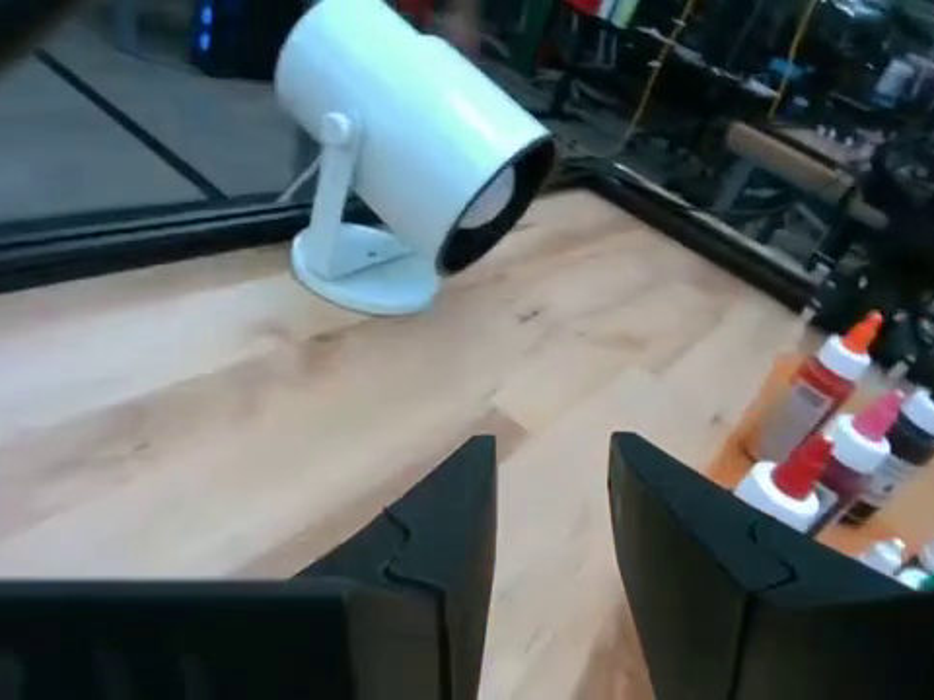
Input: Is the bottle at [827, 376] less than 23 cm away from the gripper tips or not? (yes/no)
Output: No.
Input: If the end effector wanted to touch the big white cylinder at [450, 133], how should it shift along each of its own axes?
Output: 3.8 cm to the left, 5.3 cm up and 26.0 cm forward.
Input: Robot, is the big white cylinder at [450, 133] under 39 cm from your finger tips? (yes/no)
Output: Yes.
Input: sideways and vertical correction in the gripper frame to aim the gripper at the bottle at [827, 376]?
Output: 19.1 cm to the right and 8.8 cm down.
